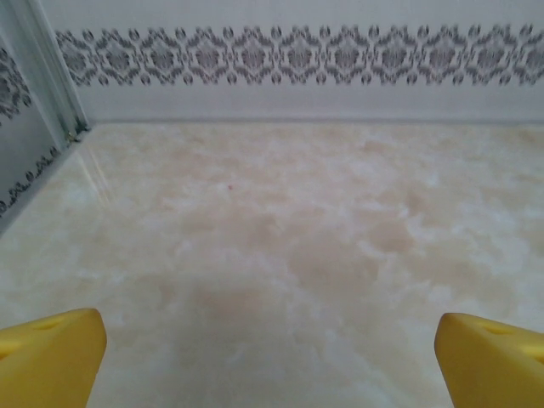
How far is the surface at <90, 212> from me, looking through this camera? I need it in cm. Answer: Around 32.3 centimeters.
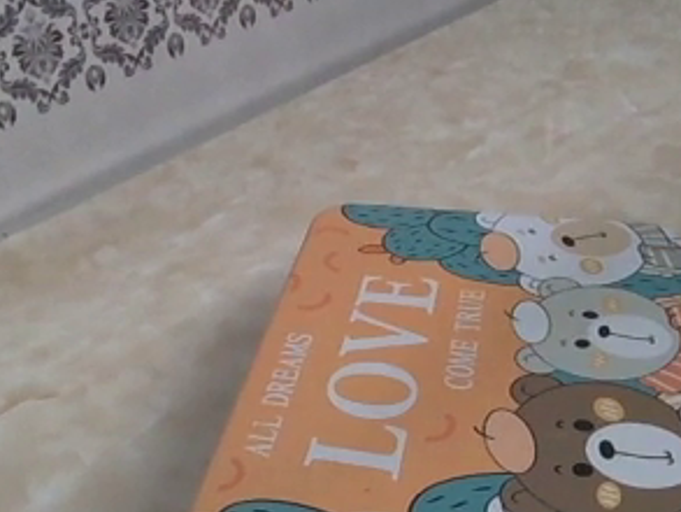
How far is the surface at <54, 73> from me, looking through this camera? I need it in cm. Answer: Around 50.4 centimeters.
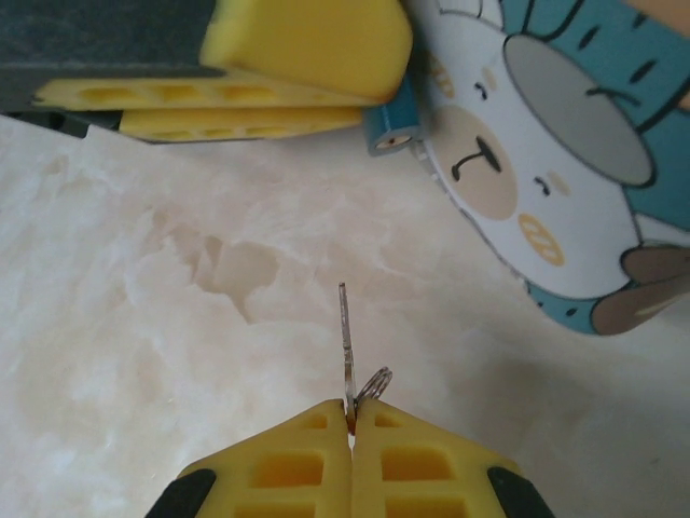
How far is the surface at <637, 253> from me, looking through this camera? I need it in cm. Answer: Around 6.5 centimeters.
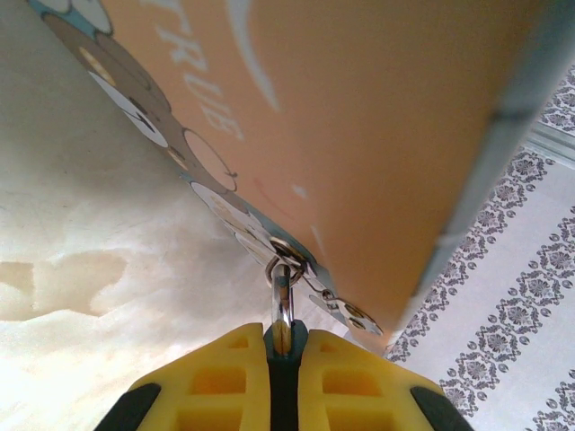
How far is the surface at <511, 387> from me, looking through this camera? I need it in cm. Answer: Around 58.4 centimeters.
